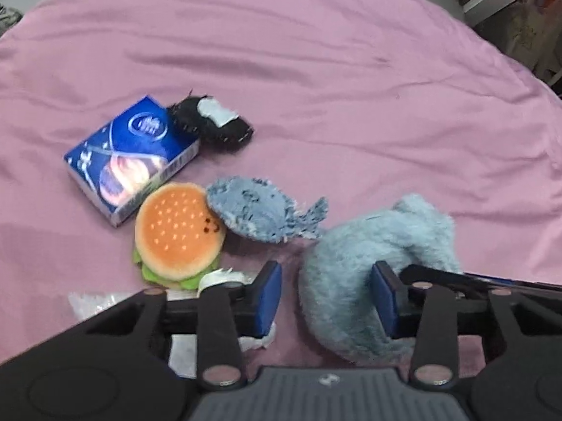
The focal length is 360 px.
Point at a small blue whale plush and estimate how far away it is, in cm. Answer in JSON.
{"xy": [249, 206], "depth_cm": 18.3}
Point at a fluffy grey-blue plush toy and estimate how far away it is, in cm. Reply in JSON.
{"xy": [404, 235], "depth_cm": 17.4}
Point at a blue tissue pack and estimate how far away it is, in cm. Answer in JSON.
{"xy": [136, 151], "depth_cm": 18.8}
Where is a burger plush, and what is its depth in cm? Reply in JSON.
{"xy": [179, 237], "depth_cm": 17.0}
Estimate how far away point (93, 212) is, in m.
0.180
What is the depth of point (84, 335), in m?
0.063
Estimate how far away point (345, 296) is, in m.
0.158
